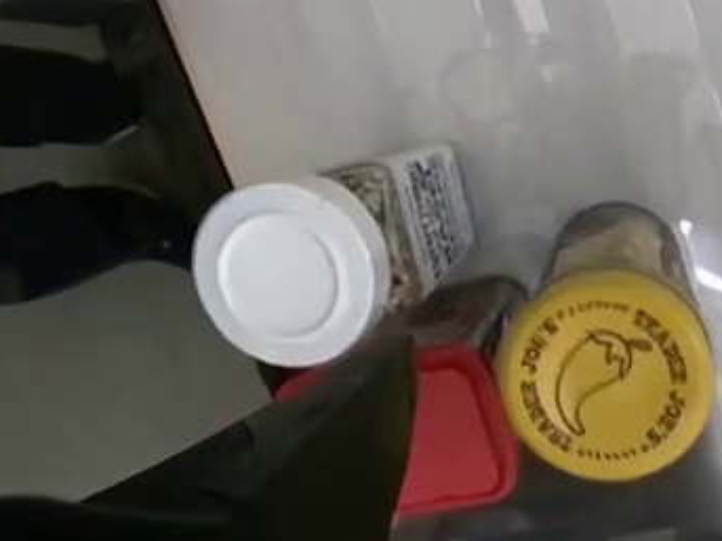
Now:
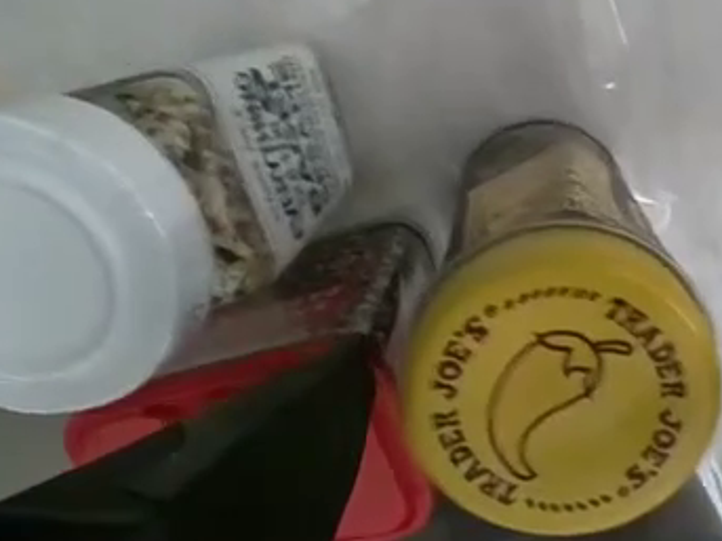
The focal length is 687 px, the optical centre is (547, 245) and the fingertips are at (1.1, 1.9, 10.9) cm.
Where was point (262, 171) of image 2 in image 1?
[418, 229]
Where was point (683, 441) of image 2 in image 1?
[685, 413]
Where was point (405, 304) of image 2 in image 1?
[506, 326]
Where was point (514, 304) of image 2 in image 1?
[575, 311]
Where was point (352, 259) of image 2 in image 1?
[470, 302]
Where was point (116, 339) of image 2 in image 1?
[334, 321]
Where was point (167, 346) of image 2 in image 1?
[360, 328]
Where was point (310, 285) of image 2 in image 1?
[440, 315]
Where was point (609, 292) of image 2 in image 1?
[635, 306]
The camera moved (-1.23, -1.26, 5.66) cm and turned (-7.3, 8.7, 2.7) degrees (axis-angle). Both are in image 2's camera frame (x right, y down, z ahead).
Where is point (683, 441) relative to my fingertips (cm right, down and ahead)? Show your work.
Same point in image 1: (685, 413)
Lens distortion: small
Without the rotation = (685, 413) rotated by (7.3, -8.7, -2.7) degrees = (582, 316)
Parallax in y = 316 - 441 = -125 px
Pixels from centre = 316 - 245 = 71 px
Depth = (focal length * move down - pixels from centre * move ahead) / parallax = (687 * (-1.26) - 71 * 5.66) / (-125) = (-865.62 - 401.86) / (-125) = -1267.48 / (-125) = 10.1 cm
Right of the camera = (x - centre x) * depth / focal length = (683 - 547) * 10.1 / 687 = 2.0 cm
Down from the camera = (y - centre y) * depth / focal length = (441 - 245) * 10.1 / 687 = 2.9 cm
Offset = (right, down, depth) - fingertips = (2.0, 2.9, 10.1) - (1.1, 1.9, 10.9) = (0.9, 1.0, -0.8) cm
If I closed now, would that point be between the fingertips? yes
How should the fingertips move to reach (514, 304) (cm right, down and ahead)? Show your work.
Same point in image 1: (575, 311)
Lens distortion: small
Without the rotation = (575, 311) rotated by (7.3, -8.7, -2.7) degrees = (471, 224)
Parallax in y = 224 - 304 = -80 px
Pixels from centre = 224 - 245 = -21 px
Depth = (focal length * move down - pixels from centre * move ahead) / parallax = (687 * (-1.26) - (-21) * 5.66) / (-80) = (-865.62 - (-118.86)) / (-80) = -746.76 / (-80) = 9.3 cm
Right of the camera = (x - centre x) * depth / focal length = (514 - 547) * 9.3 / 687 = -0.4 cm
Down from the camera = (y - centre y) * depth / focal length = (304 - 245) * 9.3 / 687 = 0.8 cm
Offset = (right, down, depth) - fingertips = (-0.4, 0.8, 9.3) - (1.1, 1.9, 10.9) = (-1.5, -1.1, -1.6) cm
If I closed now, would that point be between the fingertips? maybe
